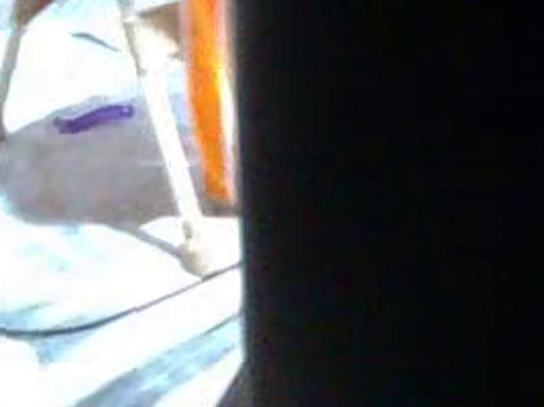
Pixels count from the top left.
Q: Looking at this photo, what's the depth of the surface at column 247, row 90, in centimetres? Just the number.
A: 6.1
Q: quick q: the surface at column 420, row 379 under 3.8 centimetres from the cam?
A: No
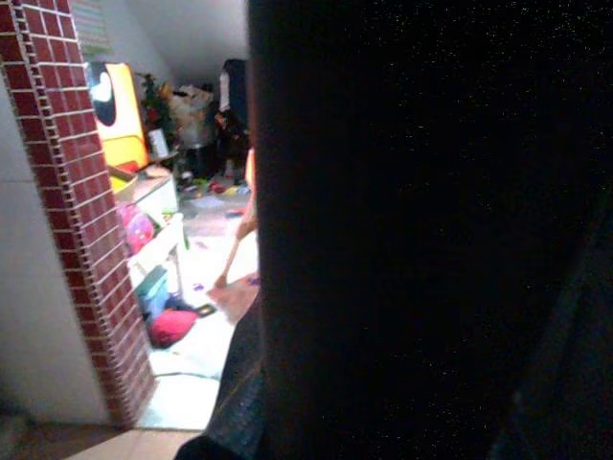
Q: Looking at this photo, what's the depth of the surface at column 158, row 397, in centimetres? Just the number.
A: 118.8
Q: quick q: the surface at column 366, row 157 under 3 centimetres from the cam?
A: No
